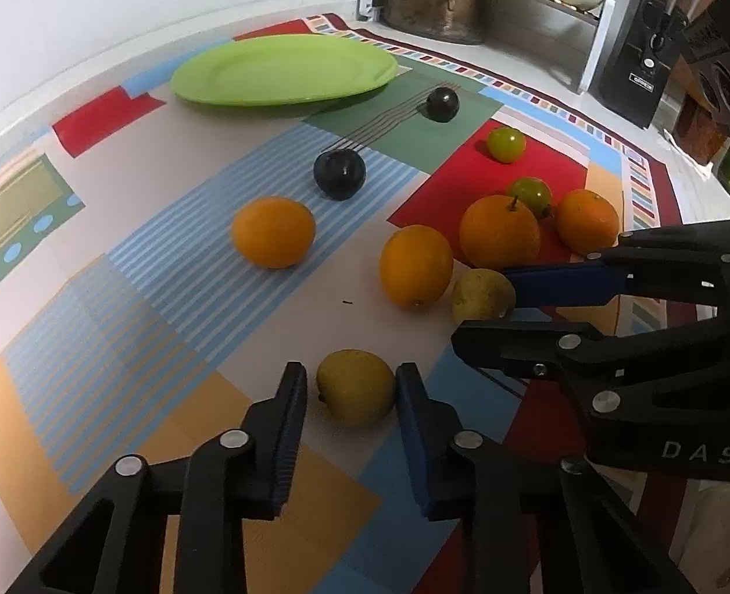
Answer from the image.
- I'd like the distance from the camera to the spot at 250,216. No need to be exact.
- That's 14 cm.
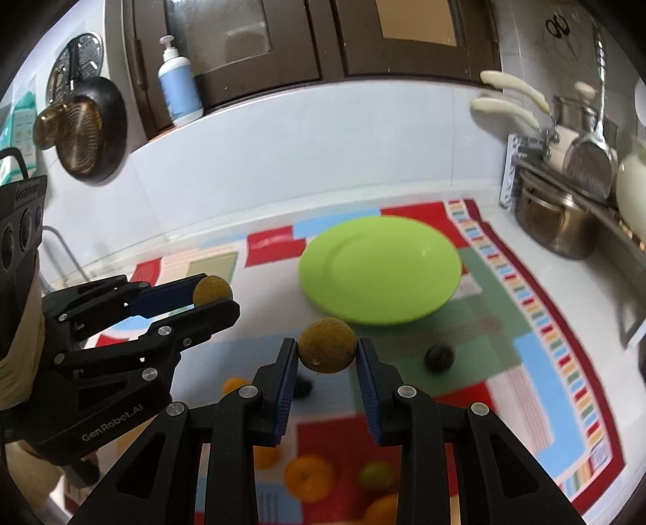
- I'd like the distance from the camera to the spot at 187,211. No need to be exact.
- That's 41 cm.
